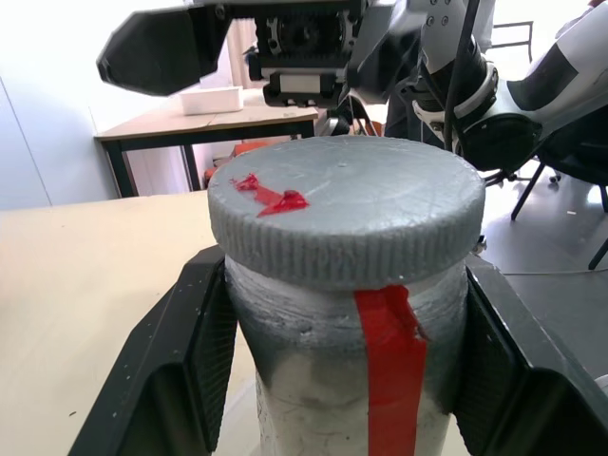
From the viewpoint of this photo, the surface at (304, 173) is 7.3 cm away.
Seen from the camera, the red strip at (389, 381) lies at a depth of 6.5 cm.
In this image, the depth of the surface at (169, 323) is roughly 6.6 cm.
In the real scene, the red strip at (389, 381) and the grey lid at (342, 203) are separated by 3.2 cm, point to point.
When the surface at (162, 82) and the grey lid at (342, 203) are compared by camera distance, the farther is the surface at (162, 82).
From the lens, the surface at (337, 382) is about 6.6 cm away.
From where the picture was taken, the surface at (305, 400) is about 7.0 cm away.
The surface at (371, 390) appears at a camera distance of 6.6 cm.
